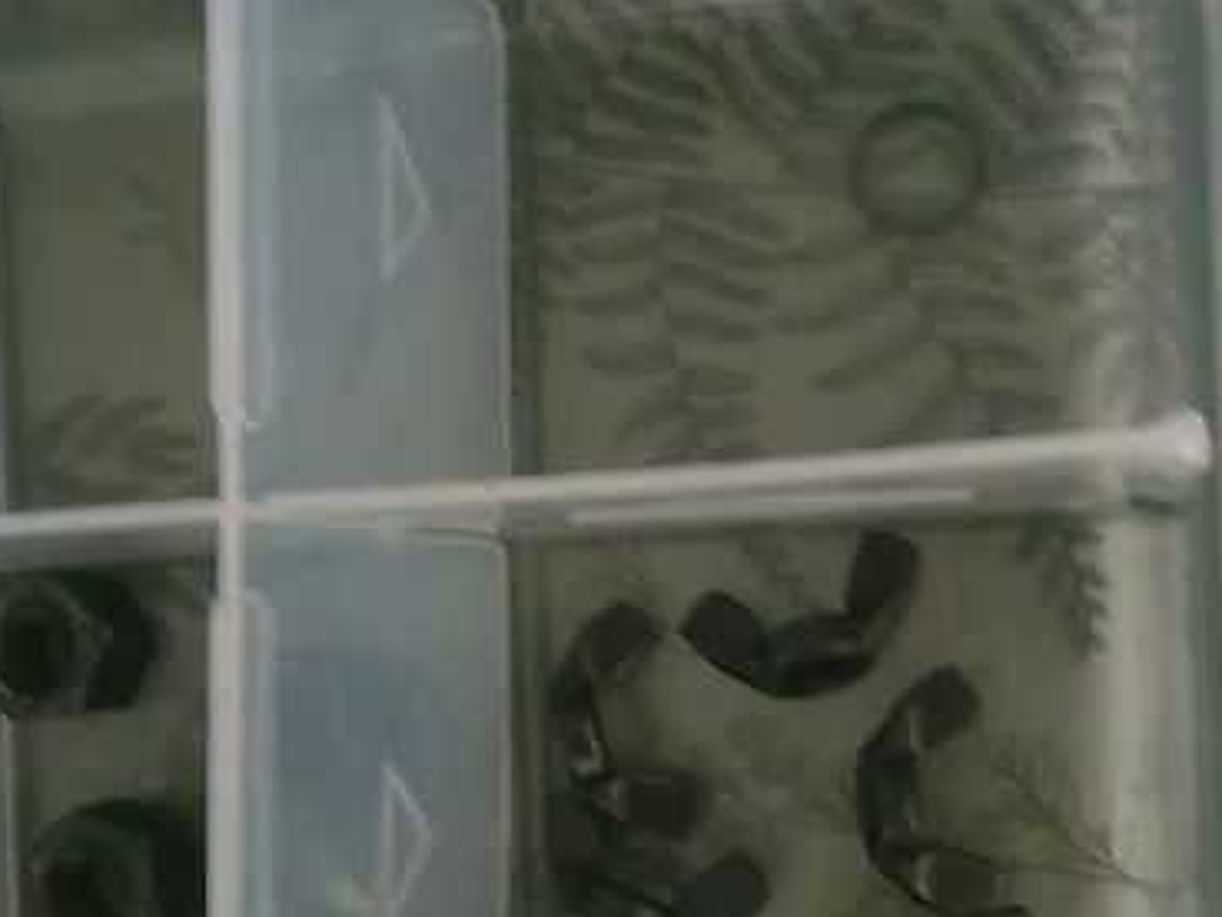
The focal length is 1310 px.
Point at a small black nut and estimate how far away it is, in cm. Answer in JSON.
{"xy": [61, 642], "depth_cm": 16.3}
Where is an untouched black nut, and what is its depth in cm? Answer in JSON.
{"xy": [114, 865], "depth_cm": 16.0}
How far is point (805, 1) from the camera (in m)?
0.150
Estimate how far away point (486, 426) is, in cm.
14.9
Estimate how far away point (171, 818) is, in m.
0.165
